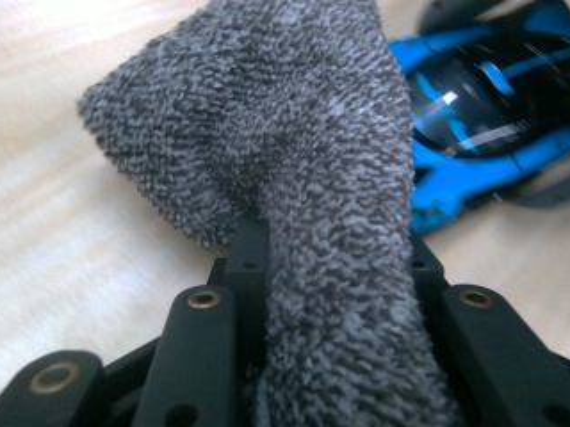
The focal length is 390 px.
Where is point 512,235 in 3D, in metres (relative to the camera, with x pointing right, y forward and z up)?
(0.086, 0.147, -0.008)

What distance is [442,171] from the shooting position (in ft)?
0.399

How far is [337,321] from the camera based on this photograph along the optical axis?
63 millimetres

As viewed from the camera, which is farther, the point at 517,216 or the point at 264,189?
the point at 517,216

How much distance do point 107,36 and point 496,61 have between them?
138 mm

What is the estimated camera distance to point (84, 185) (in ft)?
0.380

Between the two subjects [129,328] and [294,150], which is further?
[129,328]

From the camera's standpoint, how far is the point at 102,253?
11.0 centimetres

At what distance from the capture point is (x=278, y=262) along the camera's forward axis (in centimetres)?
7.6

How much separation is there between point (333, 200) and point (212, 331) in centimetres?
3.2

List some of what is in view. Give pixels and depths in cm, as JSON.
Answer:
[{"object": "grey cloth", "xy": [305, 178], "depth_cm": 7.8}]

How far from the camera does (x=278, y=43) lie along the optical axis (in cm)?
8.8

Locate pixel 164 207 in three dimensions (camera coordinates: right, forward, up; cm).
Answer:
(-2.9, 9.4, 0.2)

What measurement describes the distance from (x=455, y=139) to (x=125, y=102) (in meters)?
0.098

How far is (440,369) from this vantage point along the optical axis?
0.206ft

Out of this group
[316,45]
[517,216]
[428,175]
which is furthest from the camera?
[517,216]

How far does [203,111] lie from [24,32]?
0.091 m

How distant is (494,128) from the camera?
0.419 feet
